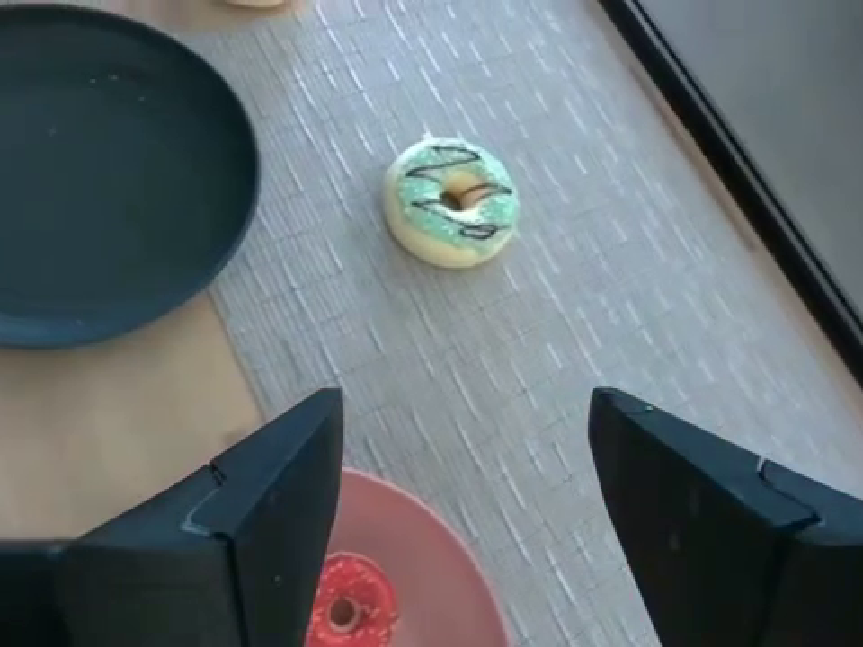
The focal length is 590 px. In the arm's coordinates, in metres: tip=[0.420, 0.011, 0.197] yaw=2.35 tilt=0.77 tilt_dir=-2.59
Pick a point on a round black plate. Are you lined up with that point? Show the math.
Round black plate: pixel (33, 171)
Going straight down, the gripper lands at: (364, 504)
Error right in the picture ≈ -0.180 m
Error up in the picture ≈ 0.162 m
Picture right, in the arm's axes = (cos(yaw), sin(yaw)) = (cos(2.35), sin(2.35)) = (-0.703, 0.711)
Picture up, in the arm's axes = (-sin(yaw), cos(yaw)) = (-0.711, -0.703)
Move = error right · picture right + error up · picture up = -0.180 · (-0.703, 0.711) + 0.162 · (-0.711, -0.703) = (0.011, -0.242) m
Goal = tip + move = (0.420, 0.011) + (0.011, -0.242) = (0.431, -0.231) m
Distance to move = √(0.011² + (-0.242)²) = 0.242 m
Lined up (within 0.02 m)? 0.242 ≥ 0.02, so no
